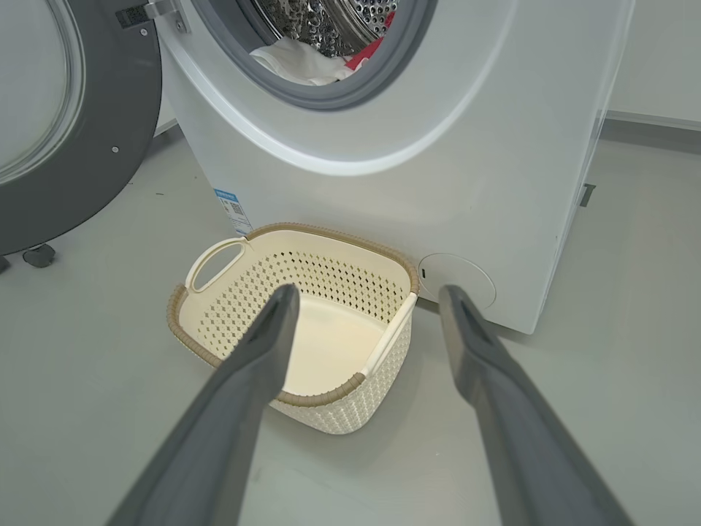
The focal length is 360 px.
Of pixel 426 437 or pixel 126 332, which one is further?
pixel 126 332

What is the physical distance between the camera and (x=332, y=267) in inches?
23.10

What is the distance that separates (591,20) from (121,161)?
0.532 m

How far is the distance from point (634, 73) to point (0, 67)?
3.429ft

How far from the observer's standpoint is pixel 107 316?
0.706 meters

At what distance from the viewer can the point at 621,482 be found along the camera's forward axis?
0.377m

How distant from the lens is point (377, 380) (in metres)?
0.416

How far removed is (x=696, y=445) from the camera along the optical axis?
1.285 feet

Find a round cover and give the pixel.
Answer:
[458, 280]

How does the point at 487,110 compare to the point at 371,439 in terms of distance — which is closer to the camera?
the point at 487,110

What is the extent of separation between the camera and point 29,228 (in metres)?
0.442

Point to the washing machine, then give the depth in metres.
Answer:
[472,146], 0.373 metres

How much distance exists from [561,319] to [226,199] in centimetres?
61.1

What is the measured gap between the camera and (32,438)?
0.521m

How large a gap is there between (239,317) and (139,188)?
0.762 meters

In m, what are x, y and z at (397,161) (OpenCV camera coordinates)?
(0.055, -0.119, 0.436)

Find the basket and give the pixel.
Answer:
(340, 412)

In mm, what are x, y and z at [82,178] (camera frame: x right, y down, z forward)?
(-339, -107, 463)

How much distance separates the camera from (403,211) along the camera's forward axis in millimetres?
480

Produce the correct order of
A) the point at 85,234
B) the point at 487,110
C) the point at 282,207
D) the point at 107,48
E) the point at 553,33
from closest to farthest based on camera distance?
the point at 553,33 → the point at 487,110 → the point at 107,48 → the point at 282,207 → the point at 85,234
